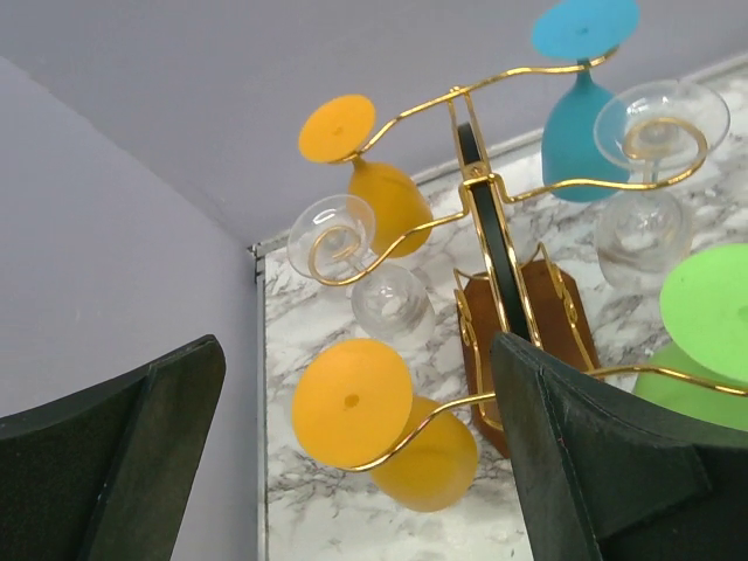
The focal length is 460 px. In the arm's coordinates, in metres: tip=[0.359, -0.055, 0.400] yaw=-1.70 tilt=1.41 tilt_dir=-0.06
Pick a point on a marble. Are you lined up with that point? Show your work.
Marble: at (329, 514)
Going straight down, the gripper lands at: (514, 482)
Error right in the picture: about -0.210 m
Error up in the picture: about -0.023 m
Picture right, in the arm's axes = (cos(yaw), sin(yaw)) = (cos(-1.70), sin(-1.70)) = (-0.129, -0.992)
Picture up, in the arm's axes = (-sin(yaw), cos(yaw)) = (0.992, -0.129)
Move = error right * picture right + error up * picture up = -0.210 * (-0.129, -0.992) + (-0.023) * (0.992, -0.129) = (0.004, 0.211) m
New position = tip + move = (0.359, -0.055) + (0.004, 0.211) = (0.363, 0.156) m
Distance to move = sqrt(0.004^2 + 0.211^2) = 0.211 m
Lined up (within 0.02 m)? 0.211 >= 0.02, so no
